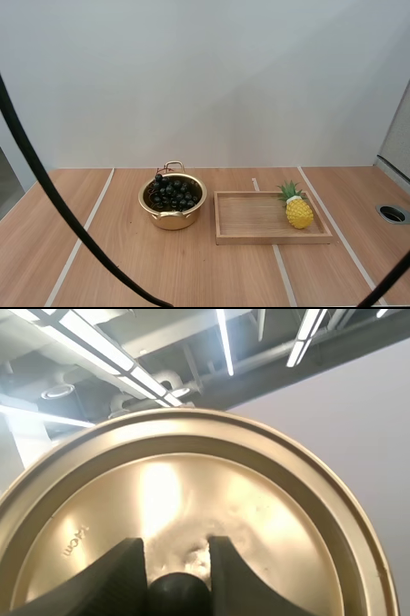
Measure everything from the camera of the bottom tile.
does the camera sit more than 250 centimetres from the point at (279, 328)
yes
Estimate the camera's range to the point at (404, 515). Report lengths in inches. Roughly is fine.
19 inches from the camera.
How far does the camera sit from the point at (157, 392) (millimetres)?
4020 millimetres from the camera.
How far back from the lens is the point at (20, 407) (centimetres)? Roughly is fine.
About 361 centimetres from the camera.
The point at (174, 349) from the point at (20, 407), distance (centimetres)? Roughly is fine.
That's roughly 206 centimetres.
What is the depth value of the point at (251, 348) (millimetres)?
5226 millimetres.
